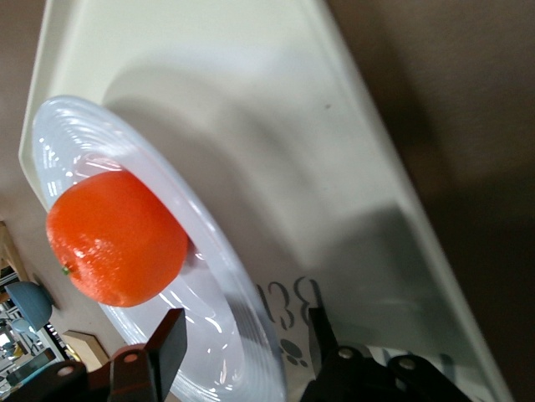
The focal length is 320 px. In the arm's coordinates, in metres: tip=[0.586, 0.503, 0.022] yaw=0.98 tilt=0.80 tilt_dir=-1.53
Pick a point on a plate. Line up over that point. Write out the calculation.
Plate: at (231, 363)
Going straight down, the gripper lands at: (269, 299)
Offset right in the picture ≈ -0.012 m
Offset up in the picture ≈ -0.045 m
Picture right, in the arm's axes = (cos(yaw), sin(yaw)) = (cos(0.98), sin(0.98)) = (0.557, 0.830)
Picture up, in the arm's axes = (-sin(yaw), cos(yaw)) = (-0.830, 0.557)
Move = offset right × picture right + offset up × picture up = -0.012 × (0.557, 0.830) + (-0.045) × (-0.830, 0.557) = (0.031, -0.035) m
Target = tip + move = (0.586, 0.503) + (0.031, -0.035) = (0.617, 0.468) m
Distance to move = √(0.031² + (-0.035)²) = 0.047 m
Already lined up (within 0.02 m)? 0.047 ≥ 0.02, so no
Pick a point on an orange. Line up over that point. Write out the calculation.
Orange: at (119, 244)
Going straight down, the gripper lands at: (269, 299)
Offset right in the picture ≈ -0.053 m
Offset up in the picture ≈ 0.041 m
Picture right, in the arm's axes = (cos(yaw), sin(yaw)) = (cos(0.98), sin(0.98)) = (0.557, 0.830)
Picture up, in the arm's axes = (-sin(yaw), cos(yaw)) = (-0.830, 0.557)
Move = offset right × picture right + offset up × picture up = -0.053 × (0.557, 0.830) + 0.041 × (-0.830, 0.557) = (-0.064, -0.021) m
Target = tip + move = (0.586, 0.503) + (-0.064, -0.021) = (0.522, 0.482) m
Distance to move = √((-0.064)² + (-0.021)²) = 0.067 m
Already lined up (within 0.02 m)? 0.067 ≥ 0.02, so no
